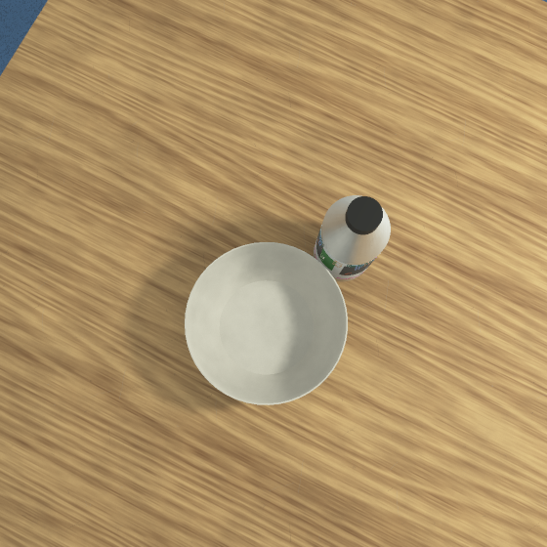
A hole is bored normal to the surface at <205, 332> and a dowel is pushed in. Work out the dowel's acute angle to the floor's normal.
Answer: about 57°
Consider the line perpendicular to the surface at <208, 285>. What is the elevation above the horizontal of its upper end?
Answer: about 23°
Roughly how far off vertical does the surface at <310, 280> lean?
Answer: about 31°
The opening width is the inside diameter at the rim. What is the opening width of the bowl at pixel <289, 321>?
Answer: about 15.4 cm
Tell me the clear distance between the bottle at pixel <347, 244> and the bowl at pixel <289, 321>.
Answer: about 0.6 cm
